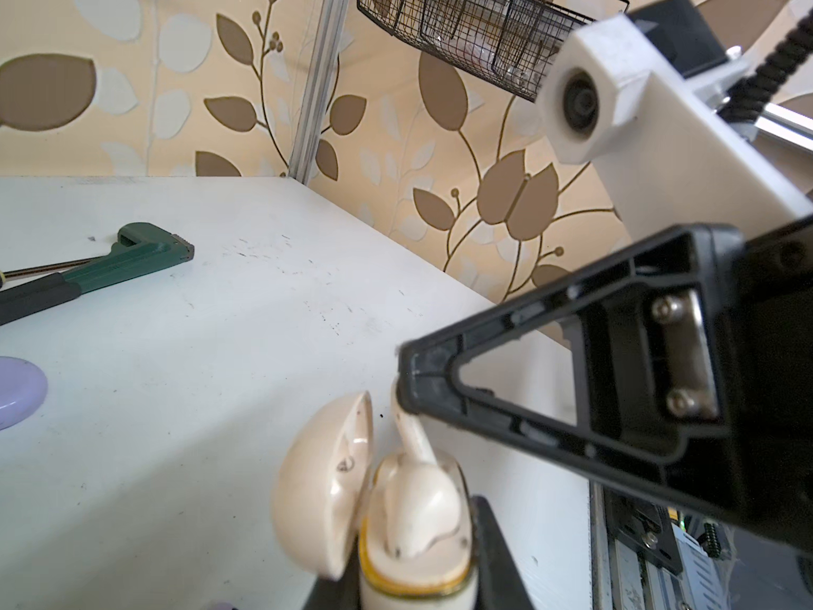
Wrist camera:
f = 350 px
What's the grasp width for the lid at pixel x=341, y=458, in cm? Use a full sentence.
The real-world width of the lid at pixel x=341, y=458 is close to 1.8 cm.
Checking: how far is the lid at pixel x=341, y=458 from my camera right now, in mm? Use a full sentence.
Looking through the camera, the lid at pixel x=341, y=458 is about 77 mm away.
